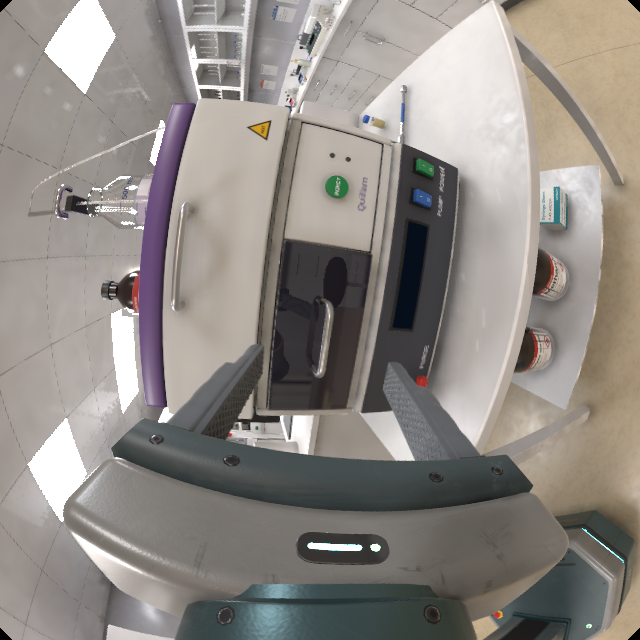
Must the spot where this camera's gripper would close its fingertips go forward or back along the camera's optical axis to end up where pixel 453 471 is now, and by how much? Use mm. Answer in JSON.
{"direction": "back", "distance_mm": 139}

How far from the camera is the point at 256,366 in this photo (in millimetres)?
178

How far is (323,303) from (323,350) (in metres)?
0.050

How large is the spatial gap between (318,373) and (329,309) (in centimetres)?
7.1

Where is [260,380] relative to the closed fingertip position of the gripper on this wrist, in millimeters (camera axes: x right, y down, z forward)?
(-76, 35, 107)

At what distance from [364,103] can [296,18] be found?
1.194m

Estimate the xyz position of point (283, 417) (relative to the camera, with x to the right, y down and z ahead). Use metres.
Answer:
(-0.221, 0.590, 1.537)

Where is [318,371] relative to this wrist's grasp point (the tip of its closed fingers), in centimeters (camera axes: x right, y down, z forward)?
(-0.6, 1.8, 8.1)

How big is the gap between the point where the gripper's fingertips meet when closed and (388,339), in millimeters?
163

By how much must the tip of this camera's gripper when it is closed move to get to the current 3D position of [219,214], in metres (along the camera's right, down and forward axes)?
(-0.107, -0.146, 0.042)

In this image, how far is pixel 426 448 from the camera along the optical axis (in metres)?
0.110

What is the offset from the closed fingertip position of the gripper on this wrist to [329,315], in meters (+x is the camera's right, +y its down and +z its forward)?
(0.006, -0.042, 0.067)

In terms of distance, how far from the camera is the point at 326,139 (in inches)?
10.54

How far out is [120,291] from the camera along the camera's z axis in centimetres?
36.5

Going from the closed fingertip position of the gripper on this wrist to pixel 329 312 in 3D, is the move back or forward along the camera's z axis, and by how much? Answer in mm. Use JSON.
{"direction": "forward", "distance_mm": 67}

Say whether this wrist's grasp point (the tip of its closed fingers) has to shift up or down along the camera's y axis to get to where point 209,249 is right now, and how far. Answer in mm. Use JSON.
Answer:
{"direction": "up", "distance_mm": 110}

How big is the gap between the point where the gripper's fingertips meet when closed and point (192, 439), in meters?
0.143

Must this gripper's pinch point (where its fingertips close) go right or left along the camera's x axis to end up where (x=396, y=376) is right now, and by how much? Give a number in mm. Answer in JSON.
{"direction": "right", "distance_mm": 49}

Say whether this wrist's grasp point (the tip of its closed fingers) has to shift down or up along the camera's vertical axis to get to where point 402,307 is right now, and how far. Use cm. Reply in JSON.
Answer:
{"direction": "up", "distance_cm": 5.4}

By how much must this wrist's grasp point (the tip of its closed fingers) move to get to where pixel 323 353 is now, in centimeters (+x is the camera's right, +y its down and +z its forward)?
(0.0, -0.2, 7.5)
